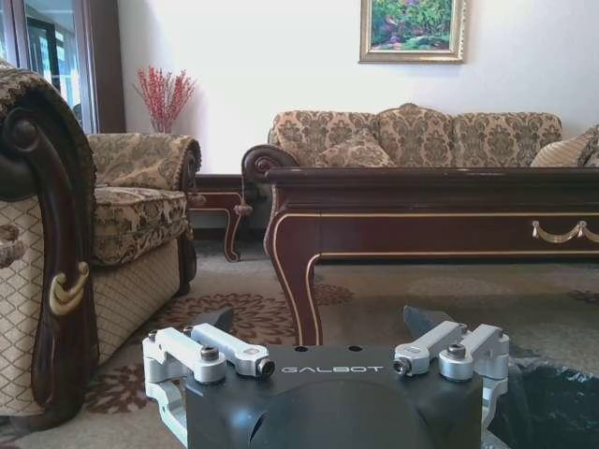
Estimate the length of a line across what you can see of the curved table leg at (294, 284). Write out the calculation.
Real size ≈ 27.5 cm
Opposite edges: (292, 214), (296, 328)
Size in the image = √((296 - 292)² + (328 - 214)²) = 114 px
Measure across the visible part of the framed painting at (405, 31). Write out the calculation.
Real size ≈ 77.0 cm
Opposite edges: (361, 31), (464, 31)
Size in the image = 464 - 361 = 103 px
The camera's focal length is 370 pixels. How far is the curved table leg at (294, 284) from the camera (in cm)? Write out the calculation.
Depth = focal length × real size / size in the image = 370 × 27.5 / 114 = 89.3 cm
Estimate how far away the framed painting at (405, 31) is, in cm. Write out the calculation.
Depth = focal length × real size / size in the image = 370 × 77.0 / 103 = 276.6 cm
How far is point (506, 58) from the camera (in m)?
2.776
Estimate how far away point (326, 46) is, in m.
2.758
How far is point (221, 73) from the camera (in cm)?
277.7
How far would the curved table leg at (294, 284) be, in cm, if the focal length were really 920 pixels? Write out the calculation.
Depth = focal length × real size / size in the image = 920 × 27.5 / 114 = 221.9 cm
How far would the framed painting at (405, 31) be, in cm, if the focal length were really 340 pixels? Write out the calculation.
Depth = focal length × real size / size in the image = 340 × 77.0 / 103 = 254.2 cm
